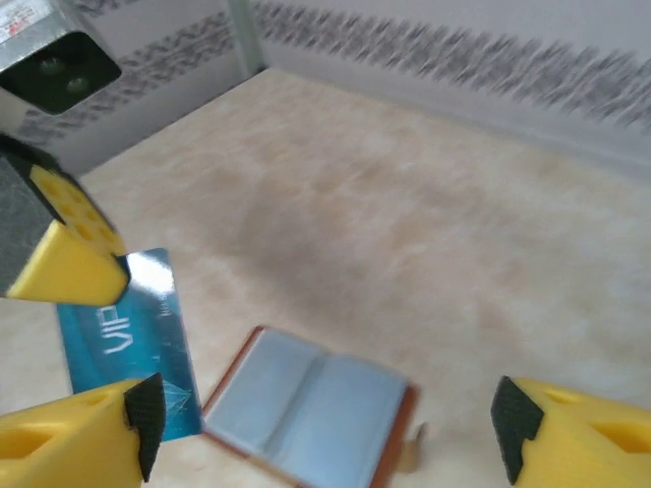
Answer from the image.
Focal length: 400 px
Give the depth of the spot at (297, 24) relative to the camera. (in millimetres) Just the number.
695

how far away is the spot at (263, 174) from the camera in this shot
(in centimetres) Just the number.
54.4

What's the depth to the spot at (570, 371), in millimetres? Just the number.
306

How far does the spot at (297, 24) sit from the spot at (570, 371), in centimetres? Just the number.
66.7

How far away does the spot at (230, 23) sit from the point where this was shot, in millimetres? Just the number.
762

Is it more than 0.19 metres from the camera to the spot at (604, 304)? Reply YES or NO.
YES.

